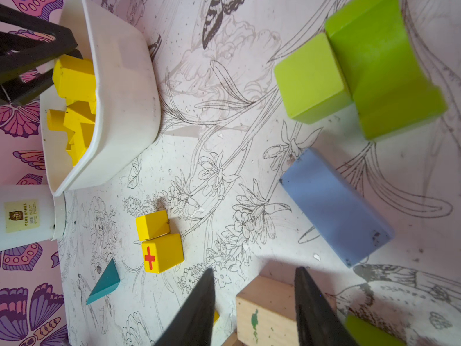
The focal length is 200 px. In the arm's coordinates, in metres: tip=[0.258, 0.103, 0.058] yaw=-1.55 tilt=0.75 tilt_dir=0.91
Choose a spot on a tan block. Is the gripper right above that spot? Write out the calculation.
Tan block: at (266, 311)
Where the gripper would land: (299, 244)
Error right in the picture ≈ -0.009 m
Error up in the picture ≈ -0.032 m
Picture right, in the arm's axes = (cos(yaw), sin(yaw)) = (cos(-1.55), sin(-1.55)) = (0.021, -1.000)
Picture up, in the arm's axes = (-sin(yaw), cos(yaw)) = (1.000, 0.021)
Move = error right · picture right + error up · picture up = -0.009 · (0.021, -1.000) + (-0.032) · (1.000, 0.021) = (-0.032, 0.008) m
Goal = tip + move = (0.258, 0.103) + (-0.032, 0.008) = (0.226, 0.111) m
Length of the move = √((-0.032)² + 0.008²) = 0.033 m
Lined up (within 0.02 m)? 0.033 ≥ 0.02, so no
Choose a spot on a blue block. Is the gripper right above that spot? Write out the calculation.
Blue block: at (335, 205)
Where the gripper would land: (299, 244)
Error right in the picture ≈ 0.028 m
Error up in the picture ≈ 0.031 m
Picture right, in the arm's axes = (cos(yaw), sin(yaw)) = (cos(-1.55), sin(-1.55)) = (0.021, -1.000)
Picture up, in the arm's axes = (-sin(yaw), cos(yaw)) = (1.000, 0.021)
Move = error right · picture right + error up · picture up = 0.028 · (0.021, -1.000) + 0.031 · (1.000, 0.021) = (0.032, -0.027) m
Goal = tip + move = (0.258, 0.103) + (0.032, -0.027) = (0.290, 0.076) m
Length of the move = √(0.032² + (-0.027)²) = 0.042 m
Lined up (within 0.02 m)? 0.042 ≥ 0.02, so no
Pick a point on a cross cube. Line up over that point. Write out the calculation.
Cross cube: at (162, 252)
Where the gripper would land: (299, 244)
Error right in the picture ≈ -0.136 m
Error up in the picture ≈ -0.031 m
Picture right, in the arm's axes = (cos(yaw), sin(yaw)) = (cos(-1.55), sin(-1.55)) = (0.021, -1.000)
Picture up, in the arm's axes = (-sin(yaw), cos(yaw)) = (1.000, 0.021)
Move = error right · picture right + error up · picture up = -0.136 · (0.021, -1.000) + (-0.031) · (1.000, 0.021) = (-0.034, 0.135) m
Goal = tip + move = (0.258, 0.103) + (-0.034, 0.135) = (0.224, 0.238) m
Length of the move = √((-0.034)² + 0.135²) = 0.139 m
Lined up before the move (within 0.02 m)? 0.139 ≥ 0.02, so no
